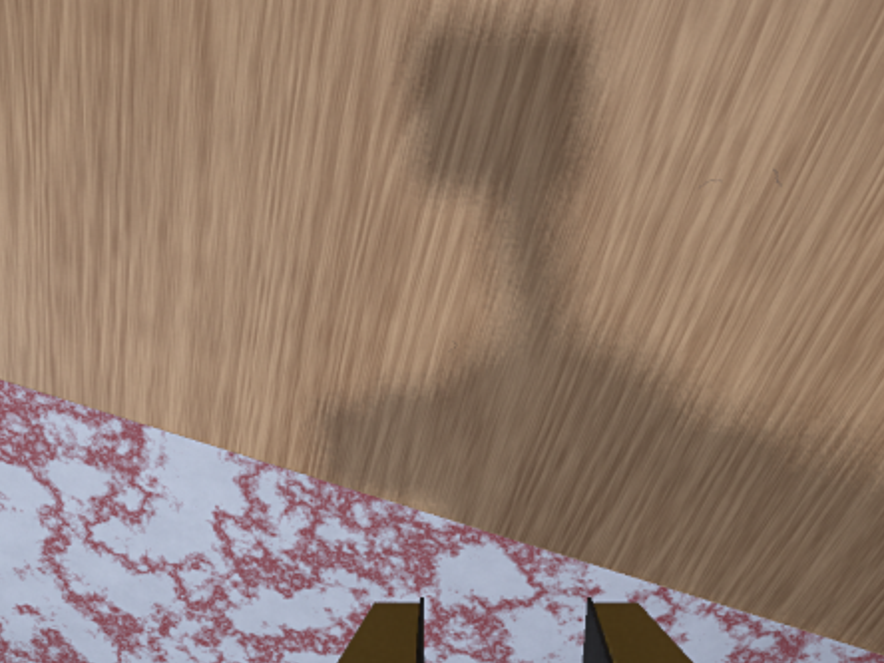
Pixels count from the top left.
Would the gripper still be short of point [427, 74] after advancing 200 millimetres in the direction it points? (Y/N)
N
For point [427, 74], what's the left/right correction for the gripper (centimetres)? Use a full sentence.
With respect to the gripper tips, the lateral displacement of point [427, 74] is 1.4 centimetres to the left.
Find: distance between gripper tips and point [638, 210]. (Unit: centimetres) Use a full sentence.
Right now, point [638, 210] is 12.5 centimetres from the gripper tips.
